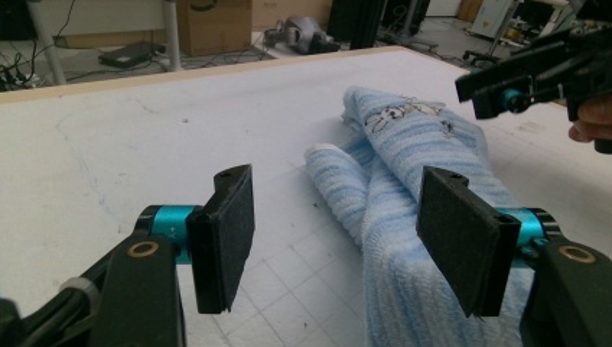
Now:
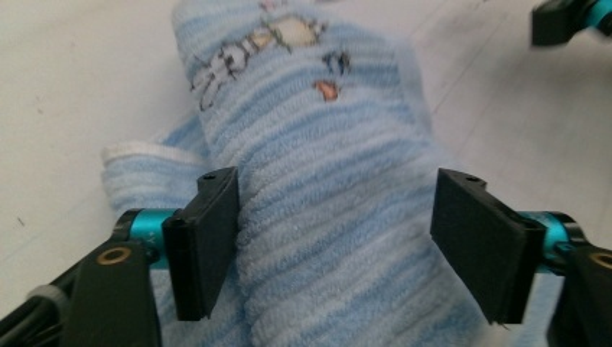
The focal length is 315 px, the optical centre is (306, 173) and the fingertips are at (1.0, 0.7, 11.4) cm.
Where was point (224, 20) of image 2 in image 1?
[387, 98]
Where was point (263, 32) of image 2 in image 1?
[409, 106]
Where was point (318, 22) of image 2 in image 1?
[436, 108]
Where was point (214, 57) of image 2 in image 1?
[383, 110]
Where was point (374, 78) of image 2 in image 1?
[463, 140]
